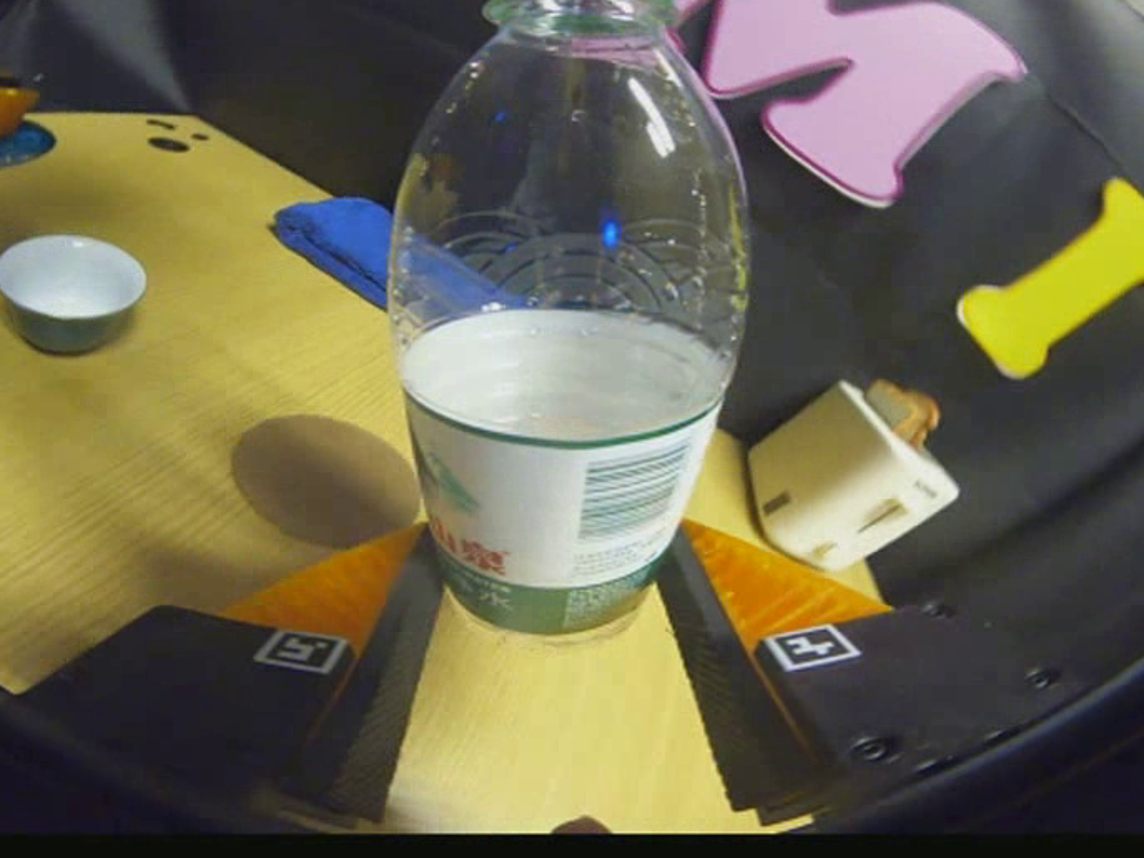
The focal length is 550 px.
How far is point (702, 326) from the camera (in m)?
0.09
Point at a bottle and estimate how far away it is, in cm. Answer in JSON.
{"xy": [571, 245], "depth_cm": 7.9}
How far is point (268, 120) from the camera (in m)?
0.63
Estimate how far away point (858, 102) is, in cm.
46.4
